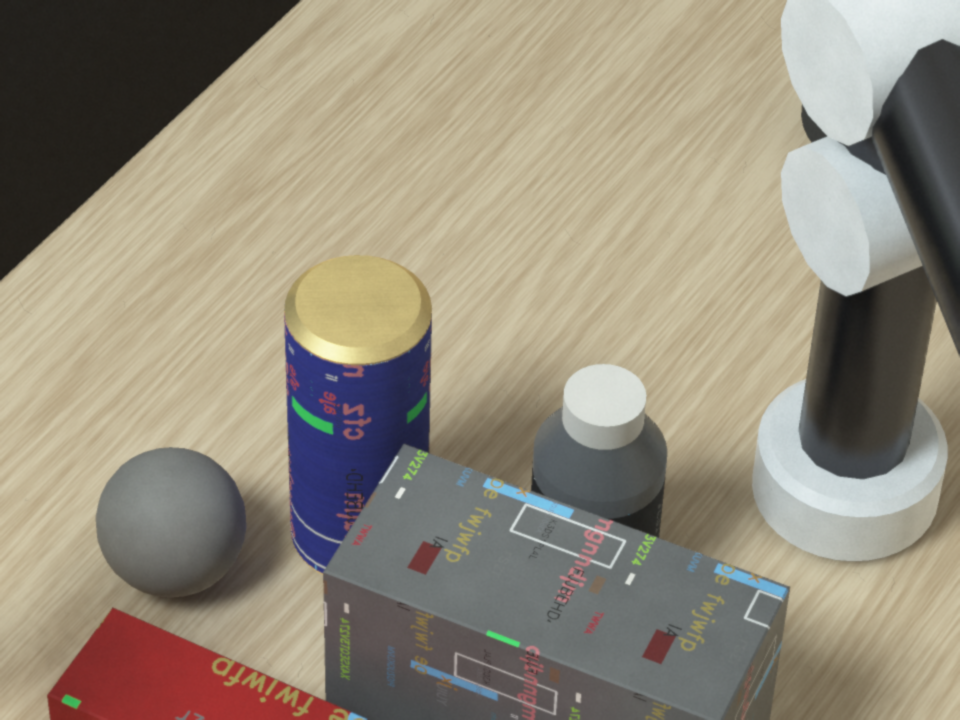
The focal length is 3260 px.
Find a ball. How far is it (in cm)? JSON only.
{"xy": [170, 522], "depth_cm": 120.3}
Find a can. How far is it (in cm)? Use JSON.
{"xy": [351, 390], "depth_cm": 116.2}
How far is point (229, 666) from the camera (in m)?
1.176
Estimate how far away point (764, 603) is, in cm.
113.0
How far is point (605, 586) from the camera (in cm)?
113.3
